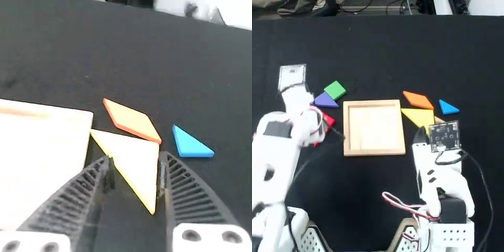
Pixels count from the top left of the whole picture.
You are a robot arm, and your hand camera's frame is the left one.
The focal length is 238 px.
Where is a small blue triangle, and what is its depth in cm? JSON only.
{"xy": [191, 144], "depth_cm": 23.9}
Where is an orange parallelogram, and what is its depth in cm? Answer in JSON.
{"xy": [130, 126], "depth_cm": 24.3}
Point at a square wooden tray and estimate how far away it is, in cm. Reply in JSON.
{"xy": [28, 114], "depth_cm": 23.6}
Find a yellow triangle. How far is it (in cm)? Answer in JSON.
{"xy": [133, 160], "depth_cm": 22.3}
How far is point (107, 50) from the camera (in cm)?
31.5
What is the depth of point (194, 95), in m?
0.29
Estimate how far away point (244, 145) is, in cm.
25.9
